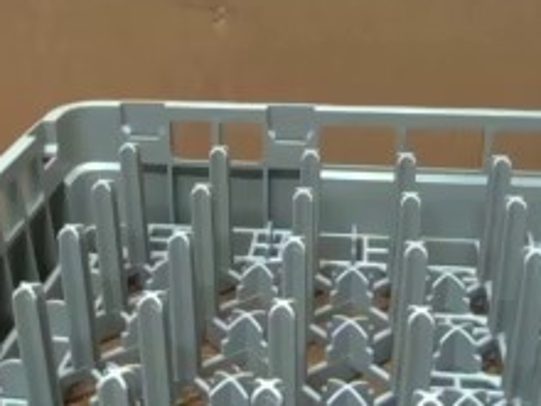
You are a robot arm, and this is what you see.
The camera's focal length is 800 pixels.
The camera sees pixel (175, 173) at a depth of 50.8 cm.
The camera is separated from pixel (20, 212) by 43.5 cm.
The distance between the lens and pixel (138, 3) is 59.0 cm.
